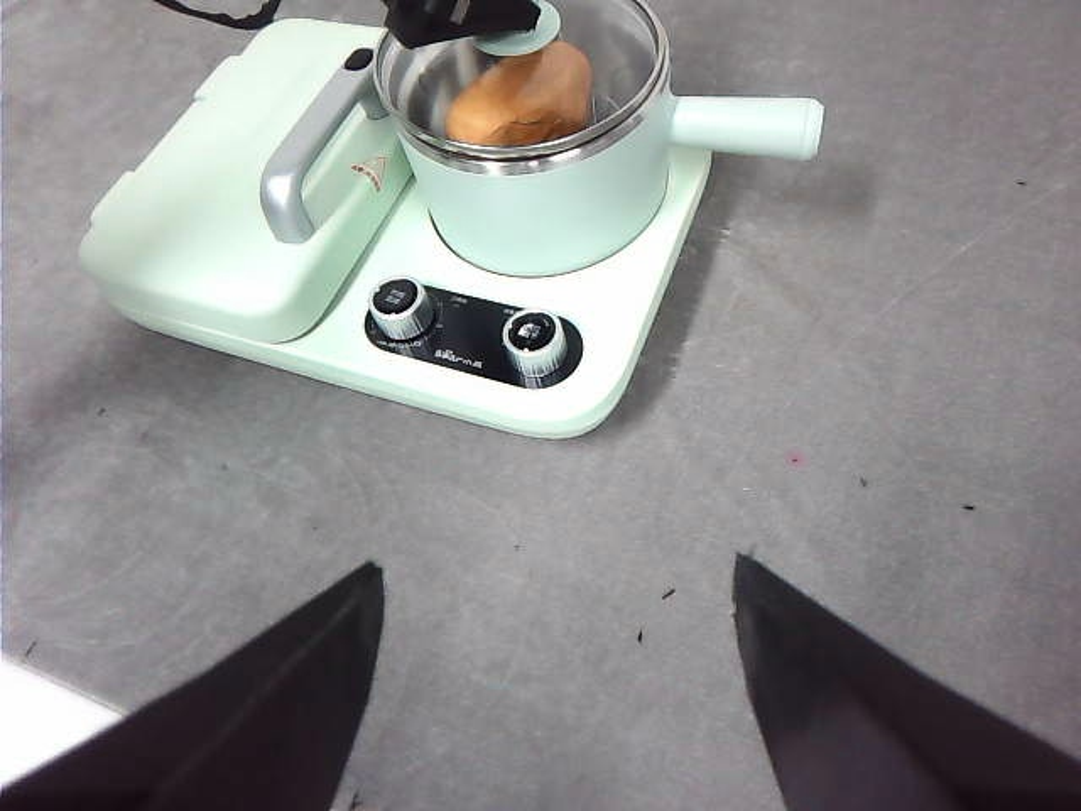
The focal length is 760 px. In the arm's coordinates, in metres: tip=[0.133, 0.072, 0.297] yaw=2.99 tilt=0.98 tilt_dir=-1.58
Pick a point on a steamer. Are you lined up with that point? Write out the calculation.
Steamer: at (541, 193)
Spot straight below the gripper: (674, 806)
Error right in the picture ≈ -0.039 m
Error up in the picture ≈ 0.266 m
Picture right, in the arm's axes = (cos(yaw), sin(yaw)) = (cos(2.99), sin(2.99)) = (-0.989, 0.151)
Picture up, in the arm's axes = (-sin(yaw), cos(yaw)) = (-0.151, -0.989)
Move = error right × picture right + error up × picture up = -0.039 × (-0.989, 0.151) + 0.266 × (-0.151, -0.989) = (-0.002, -0.269) m
Target = tip + move = (0.133, 0.072) + (-0.002, -0.269) = (0.131, -0.197) m
Length of the move = √((-0.002)² + (-0.269)²) = 0.269 m
Lined up (within 0.02 m)? 0.269 ≥ 0.02, so no
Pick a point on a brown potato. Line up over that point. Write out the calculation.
Brown potato: at (526, 100)
Spot straight below the gripper: (674, 806)
Error right in the picture ≈ -0.044 m
Error up in the picture ≈ 0.323 m
Picture right, in the arm's axes = (cos(yaw), sin(yaw)) = (cos(2.99), sin(2.99)) = (-0.989, 0.151)
Picture up, in the arm's axes = (-sin(yaw), cos(yaw)) = (-0.151, -0.989)
Move = error right × picture right + error up × picture up = -0.044 × (-0.989, 0.151) + 0.323 × (-0.151, -0.989) = (-0.005, -0.326) m
Target = tip + move = (0.133, 0.072) + (-0.005, -0.326) = (0.128, -0.254) m
Length of the move = √((-0.005)² + (-0.326)²) = 0.326 m
Lined up to begin with (within 0.02 m)? 0.326 ≥ 0.02, so no
